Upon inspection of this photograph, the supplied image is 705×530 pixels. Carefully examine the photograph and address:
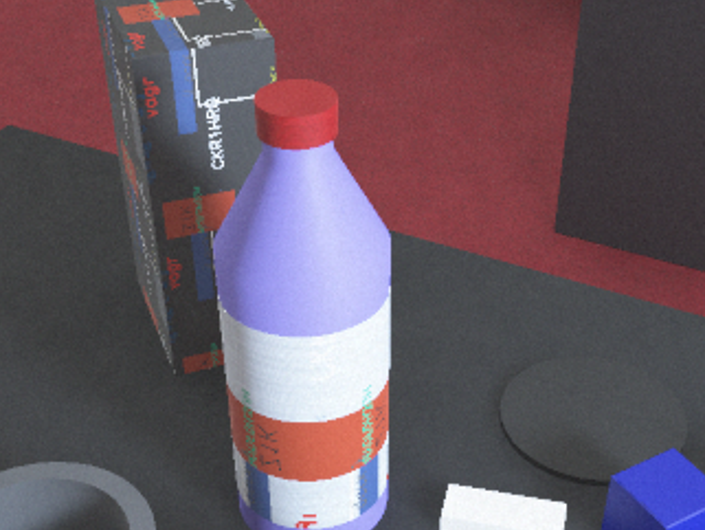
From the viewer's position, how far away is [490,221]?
2.044 m

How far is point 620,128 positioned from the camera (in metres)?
1.844

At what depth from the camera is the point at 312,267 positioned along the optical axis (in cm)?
41.6

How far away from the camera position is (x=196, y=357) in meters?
0.595

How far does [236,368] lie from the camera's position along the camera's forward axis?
454 millimetres
